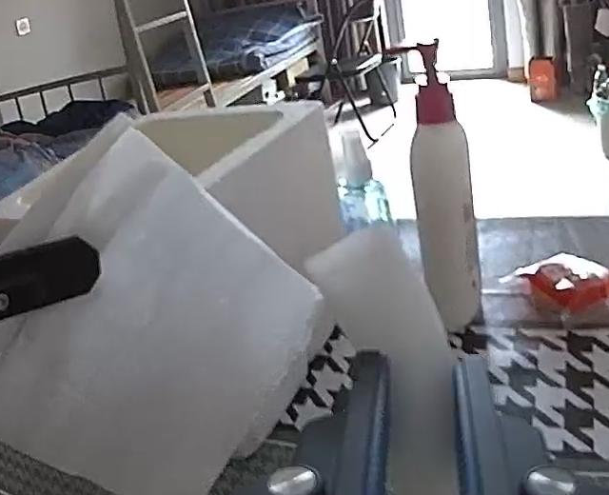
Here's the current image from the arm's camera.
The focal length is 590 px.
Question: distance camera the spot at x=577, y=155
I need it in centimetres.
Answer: ~238.7 centimetres

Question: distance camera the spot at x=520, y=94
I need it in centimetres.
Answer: ~327.2 centimetres

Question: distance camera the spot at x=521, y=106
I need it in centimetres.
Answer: ~308.2 centimetres

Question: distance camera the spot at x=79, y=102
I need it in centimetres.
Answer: ~206.6 centimetres

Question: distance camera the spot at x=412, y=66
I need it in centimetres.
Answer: ~384.9 centimetres

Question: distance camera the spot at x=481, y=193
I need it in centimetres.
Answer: ~225.5 centimetres

